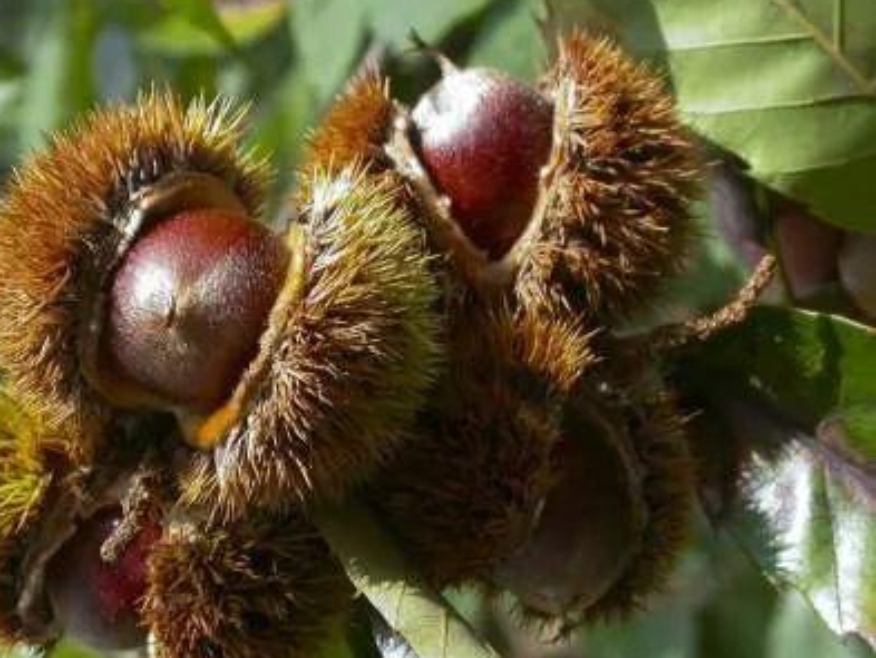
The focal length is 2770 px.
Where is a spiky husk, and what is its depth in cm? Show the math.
Position in the image: (81, 226)
Opposite edges: (5, 369), (174, 97)
Apparent span = √((174 - 5)² + (369 - 97)²) = 320 px
True span ≈ 2.6 cm
Distance from the camera = focal length × true span / apparent span = 2770 × 2.6 / 320 = 22.5 cm
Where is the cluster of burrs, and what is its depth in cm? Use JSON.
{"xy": [324, 371], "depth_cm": 21.4}
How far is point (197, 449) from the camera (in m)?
0.221
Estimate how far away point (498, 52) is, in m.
0.301
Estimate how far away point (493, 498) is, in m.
0.222
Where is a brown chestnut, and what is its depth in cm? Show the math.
Position in the image: (192, 306)
Opposite edges: (148, 393), (241, 215)
Apparent span = √((241 - 148)² + (393 - 215)²) = 201 px
True span ≈ 1.6 cm
Distance from the camera = focal length × true span / apparent span = 2770 × 1.6 / 201 = 22.0 cm
